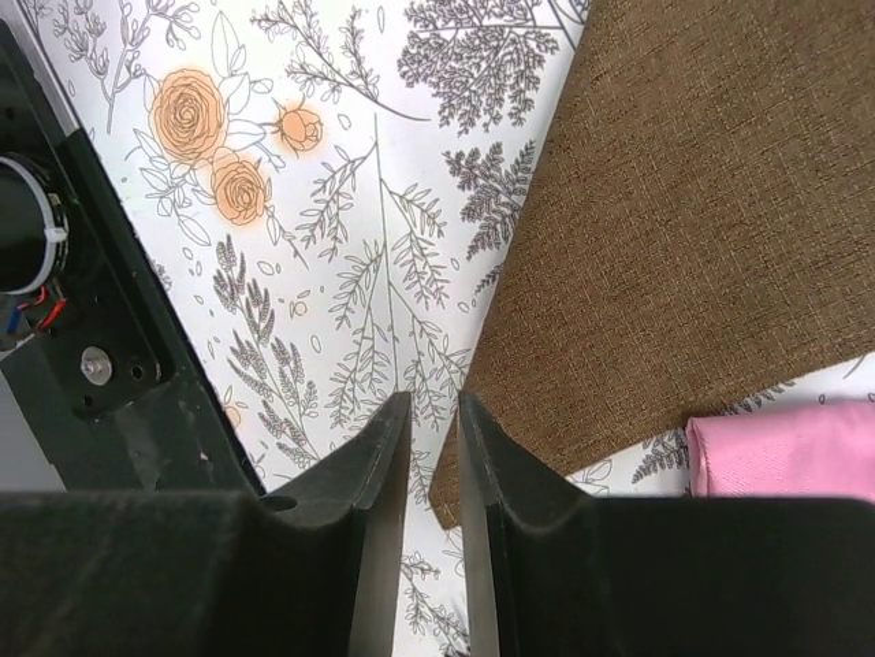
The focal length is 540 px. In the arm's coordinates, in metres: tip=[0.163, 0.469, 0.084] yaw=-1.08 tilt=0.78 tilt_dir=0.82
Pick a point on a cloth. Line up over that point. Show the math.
Cloth: pixel (810, 451)
Where the gripper would land: (482, 364)
Offset right in the picture: about 0.108 m
Offset up in the picture: about -0.021 m
Picture right, in the arm's axes = (cos(yaw), sin(yaw)) = (cos(-1.08), sin(-1.08)) = (0.471, -0.882)
Picture up, in the arm's axes = (-sin(yaw), cos(yaw)) = (0.882, 0.471)
Move = offset right * picture right + offset up * picture up = 0.108 * (0.471, -0.882) + (-0.021) * (0.882, 0.471) = (0.032, -0.105) m
Target = tip + move = (0.163, 0.469) + (0.032, -0.105) = (0.195, 0.364) m
Distance to move = sqrt(0.032^2 + (-0.105)^2) = 0.110 m
Lined up to begin with (within 0.02 m)? 0.110 >= 0.02, so no
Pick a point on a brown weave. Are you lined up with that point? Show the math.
Brown weave: pixel (691, 266)
Where the gripper would land: (482, 364)
Offset right in the picture: about 0.071 m
Offset up in the picture: about 0.037 m
Picture right, in the arm's axes = (cos(yaw), sin(yaw)) = (cos(-1.08), sin(-1.08)) = (0.471, -0.882)
Picture up, in the arm's axes = (-sin(yaw), cos(yaw)) = (0.882, 0.471)
Move = offset right * picture right + offset up * picture up = 0.071 * (0.471, -0.882) + 0.037 * (0.882, 0.471) = (0.066, -0.045) m
Target = tip + move = (0.163, 0.469) + (0.066, -0.045) = (0.229, 0.424) m
Distance to move = sqrt(0.066^2 + (-0.045)^2) = 0.080 m
Lined up (within 0.02 m)? 0.080 >= 0.02, so no
